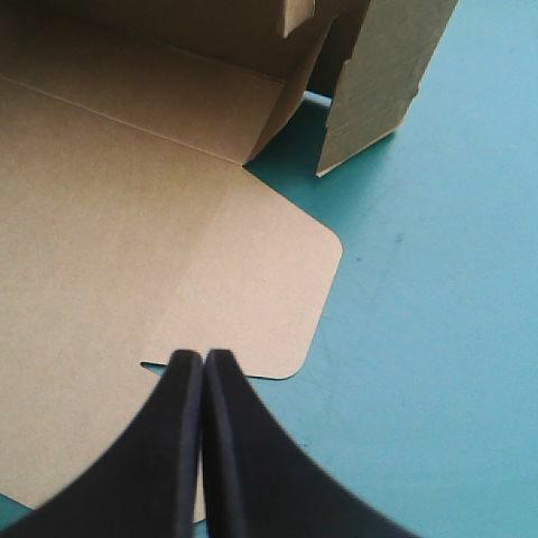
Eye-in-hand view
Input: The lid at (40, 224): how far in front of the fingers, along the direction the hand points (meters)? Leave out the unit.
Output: 0.290
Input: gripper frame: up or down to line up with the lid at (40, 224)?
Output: down
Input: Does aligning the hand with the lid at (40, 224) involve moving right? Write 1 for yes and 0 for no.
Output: 0
